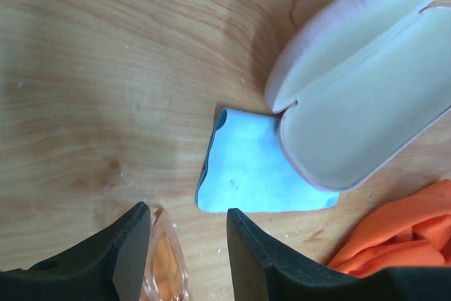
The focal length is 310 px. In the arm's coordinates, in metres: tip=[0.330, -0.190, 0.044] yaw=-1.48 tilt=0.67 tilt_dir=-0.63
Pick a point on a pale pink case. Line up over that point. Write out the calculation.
Pale pink case: at (381, 65)
Going straight down, the gripper lands at: (161, 184)
Error right in the image ≈ 0.148 m
Error up in the image ≈ 0.065 m
Image right, in the arm's axes = (cos(yaw), sin(yaw)) = (cos(-1.48), sin(-1.48)) = (0.091, -0.996)
Image up, in the arm's axes = (-sin(yaw), cos(yaw)) = (0.996, 0.091)
Move = error right × image right + error up × image up = 0.148 × (0.091, -0.996) + 0.065 × (0.996, 0.091) = (0.078, -0.141) m
Target = tip + move = (0.330, -0.190) + (0.078, -0.141) = (0.408, -0.331) m
Distance to move = √(0.078² + (-0.141)²) = 0.161 m
Already lined up (within 0.02 m)? 0.161 ≥ 0.02, so no
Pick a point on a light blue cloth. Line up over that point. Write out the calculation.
Light blue cloth: at (251, 181)
Going straight down, the gripper lands at: (161, 184)
Error right in the image ≈ 0.064 m
Error up in the image ≈ -0.009 m
Image right, in the arm's axes = (cos(yaw), sin(yaw)) = (cos(-1.48), sin(-1.48)) = (0.091, -0.996)
Image up, in the arm's axes = (-sin(yaw), cos(yaw)) = (0.996, 0.091)
Move = error right × image right + error up × image up = 0.064 × (0.091, -0.996) + (-0.009) × (0.996, 0.091) = (-0.003, -0.065) m
Target = tip + move = (0.330, -0.190) + (-0.003, -0.065) = (0.327, -0.255) m
Distance to move = √((-0.003)² + (-0.065)²) = 0.065 m
Already lined up (within 0.02 m)? 0.065 ≥ 0.02, so no
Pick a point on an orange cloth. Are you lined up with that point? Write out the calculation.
Orange cloth: at (422, 231)
Going straight down, the gripper lands at: (161, 184)
Error right in the image ≈ 0.261 m
Error up in the image ≈ -0.089 m
Image right, in the arm's axes = (cos(yaw), sin(yaw)) = (cos(-1.48), sin(-1.48)) = (0.091, -0.996)
Image up, in the arm's axes = (-sin(yaw), cos(yaw)) = (0.996, 0.091)
Move = error right × image right + error up × image up = 0.261 × (0.091, -0.996) + (-0.089) × (0.996, 0.091) = (-0.065, -0.268) m
Target = tip + move = (0.330, -0.190) + (-0.065, -0.268) = (0.265, -0.458) m
Distance to move = √((-0.065)² + (-0.268)²) = 0.276 m
Lined up (within 0.02 m)? 0.276 ≥ 0.02, so no
